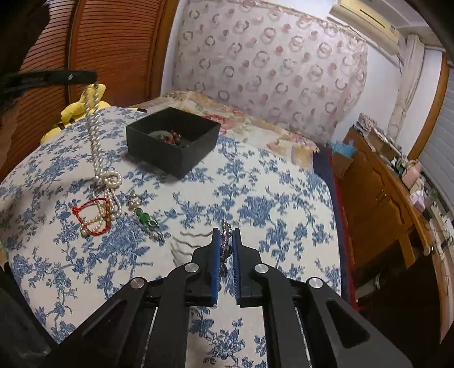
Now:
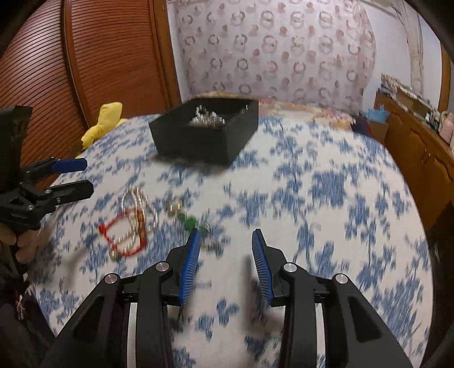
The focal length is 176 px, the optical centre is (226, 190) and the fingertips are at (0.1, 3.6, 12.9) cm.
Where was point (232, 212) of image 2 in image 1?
[176, 215]
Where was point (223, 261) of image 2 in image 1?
[163, 249]
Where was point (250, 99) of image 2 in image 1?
[219, 115]
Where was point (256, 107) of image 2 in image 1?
[217, 130]
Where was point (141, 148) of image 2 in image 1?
[115, 142]
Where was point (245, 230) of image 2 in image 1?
[182, 230]
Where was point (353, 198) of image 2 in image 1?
[275, 222]
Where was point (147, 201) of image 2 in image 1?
[113, 194]
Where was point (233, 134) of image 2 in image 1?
[190, 154]
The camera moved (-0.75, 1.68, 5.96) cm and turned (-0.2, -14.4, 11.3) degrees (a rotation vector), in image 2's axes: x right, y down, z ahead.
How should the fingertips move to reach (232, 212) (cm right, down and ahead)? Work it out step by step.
In image 1: (176, 215)
Lens distortion: small
With the camera's turn undone = (176, 215) rotated by (0.2, 14.4, -11.3) degrees = (227, 218)
Shift in y = 218 - 212 = 6 px, too small to triangulate
Depth ~ 17.2 cm
Right of the camera = (x - centre x) * depth / focal length = (232 - 226) * 17.2 / 176 = 0.6 cm
Down from the camera = (y - centre y) * depth / focal length = (212 - 190) * 17.2 / 176 = 2.1 cm
From the fingertips = (right, down, depth) - fingertips = (0.6, 2.1, 17.2) - (0.1, 3.6, 12.9) = (0.5, -1.5, 4.3) cm
If I closed now, would that point be between the fingertips? no
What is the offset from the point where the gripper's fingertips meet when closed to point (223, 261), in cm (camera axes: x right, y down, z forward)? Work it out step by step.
In image 1: (163, 249)
Lens distortion: small
With the camera's turn undone = (163, 249) rotated by (0.2, 14.4, -11.3) degrees = (221, 252)
Shift in y = 252 - 261 = -9 px, too small to triangulate
Depth ~ 13.7 cm
Right of the camera ~ -0.2 cm
Down from the camera ~ 5.9 cm
From the fingertips = (right, down, depth) - fingertips = (-0.2, 5.9, 13.7) - (0.1, 3.6, 12.9) = (-0.3, 2.3, 0.8) cm
If I closed now, would that point be between the fingertips? no
